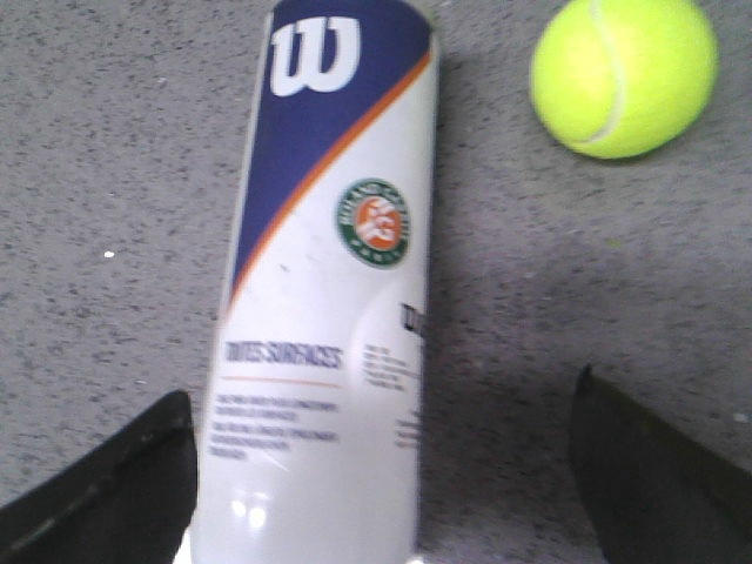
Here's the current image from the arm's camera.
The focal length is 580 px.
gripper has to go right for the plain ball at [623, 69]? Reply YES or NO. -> YES.
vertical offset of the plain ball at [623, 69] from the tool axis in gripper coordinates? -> Up by 6.4 cm.
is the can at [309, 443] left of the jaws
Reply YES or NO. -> YES.
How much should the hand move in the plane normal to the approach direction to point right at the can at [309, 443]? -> Left by 2.1 cm, then down by 3.5 cm.
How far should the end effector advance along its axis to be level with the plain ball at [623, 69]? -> About 11.9 cm.
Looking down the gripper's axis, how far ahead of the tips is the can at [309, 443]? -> About 4.1 cm.
